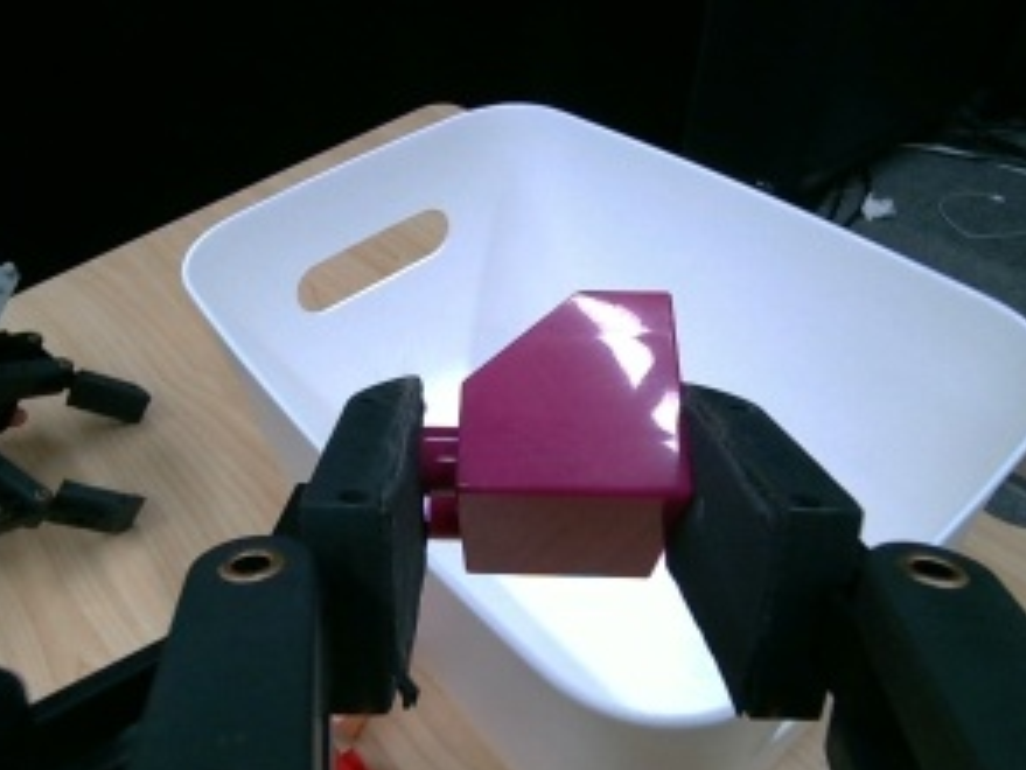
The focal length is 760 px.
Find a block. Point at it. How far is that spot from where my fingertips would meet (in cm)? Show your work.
Where the fingertips would meet: at (545, 464), depth ≈ 11.2 cm
Block: at (569, 432), depth ≈ 9.8 cm
Forward = object depth - fingertip depth = 9.8 - 11.2 = -1.4 cm
Right of the fingertips ≈ 0.2 cm
Down from the fingertips ≈ -0.5 cm
Distance = √(forward² + right² + down²) = √((-1.4)² + 0.2² + (-0.5)²) = 1.5 cm
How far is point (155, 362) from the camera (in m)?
0.479
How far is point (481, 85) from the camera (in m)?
1.150
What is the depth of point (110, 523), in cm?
37.1
